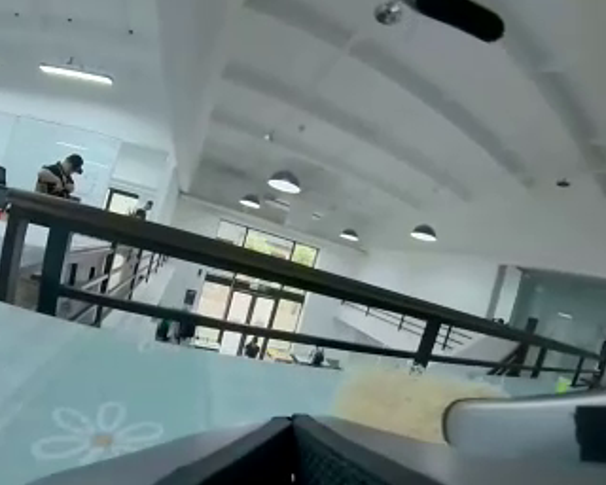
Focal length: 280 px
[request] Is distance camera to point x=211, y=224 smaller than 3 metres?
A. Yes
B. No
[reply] B
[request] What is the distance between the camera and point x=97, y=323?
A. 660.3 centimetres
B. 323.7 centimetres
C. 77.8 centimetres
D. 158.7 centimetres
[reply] D
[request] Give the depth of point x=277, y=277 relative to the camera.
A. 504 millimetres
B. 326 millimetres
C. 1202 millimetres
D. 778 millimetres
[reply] D
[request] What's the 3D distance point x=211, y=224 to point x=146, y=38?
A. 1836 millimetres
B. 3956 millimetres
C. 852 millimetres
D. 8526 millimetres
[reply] B
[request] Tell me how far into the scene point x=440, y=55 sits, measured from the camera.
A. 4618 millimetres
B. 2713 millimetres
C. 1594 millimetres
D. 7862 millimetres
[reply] B
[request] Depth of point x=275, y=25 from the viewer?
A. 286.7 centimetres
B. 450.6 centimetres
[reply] A
